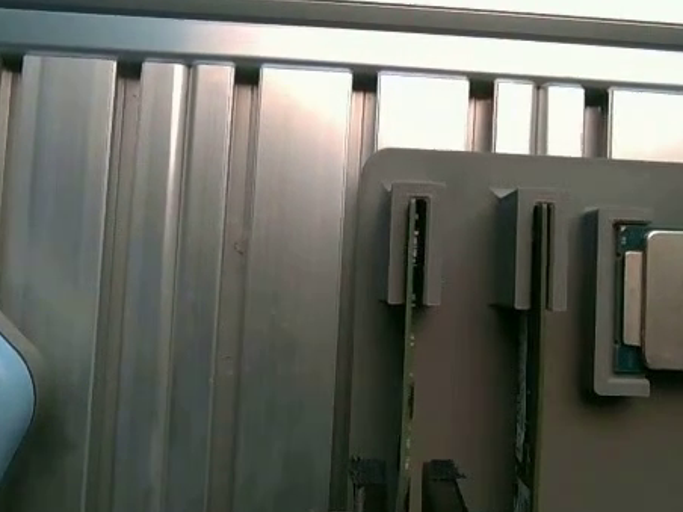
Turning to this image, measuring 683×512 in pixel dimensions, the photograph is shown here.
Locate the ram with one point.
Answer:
[408, 331]

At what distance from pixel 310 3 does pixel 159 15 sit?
5.2cm

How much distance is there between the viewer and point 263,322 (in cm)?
19.9

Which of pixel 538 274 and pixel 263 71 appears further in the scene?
pixel 263 71

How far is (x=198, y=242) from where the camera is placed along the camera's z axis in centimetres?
20.2

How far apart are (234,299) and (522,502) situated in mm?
111

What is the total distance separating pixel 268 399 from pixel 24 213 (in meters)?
0.10

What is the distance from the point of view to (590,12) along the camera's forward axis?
199 millimetres

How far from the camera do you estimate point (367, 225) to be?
0.640 ft

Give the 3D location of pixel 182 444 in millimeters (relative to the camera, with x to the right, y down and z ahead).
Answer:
(-52, 62, 200)

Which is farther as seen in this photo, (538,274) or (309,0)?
(309,0)

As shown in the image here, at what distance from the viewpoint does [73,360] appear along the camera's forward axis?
0.20 metres

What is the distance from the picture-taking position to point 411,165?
7.63 inches

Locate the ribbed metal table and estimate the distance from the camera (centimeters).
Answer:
[195,257], 20.2 centimeters

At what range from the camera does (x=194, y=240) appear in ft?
0.66

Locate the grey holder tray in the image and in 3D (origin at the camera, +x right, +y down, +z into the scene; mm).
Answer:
(469,257), at (41, 0, 191)

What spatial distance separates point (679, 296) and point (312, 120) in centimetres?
12.9

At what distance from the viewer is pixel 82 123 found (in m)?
0.20

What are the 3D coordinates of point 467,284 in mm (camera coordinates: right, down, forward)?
(41, 9, 190)
